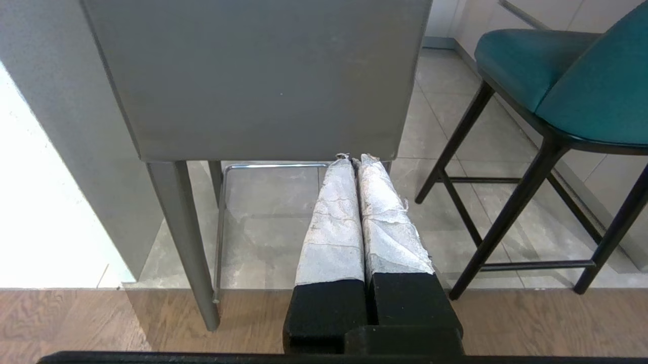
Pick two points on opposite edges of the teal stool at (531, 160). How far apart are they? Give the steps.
Real size: about 58.5 cm
Endpoints: (531, 30), (531, 269)
Size in pixels = 269 - 30 = 239 px
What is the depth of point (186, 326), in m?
0.800
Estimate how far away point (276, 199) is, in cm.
112.2
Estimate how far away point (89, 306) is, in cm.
81.3
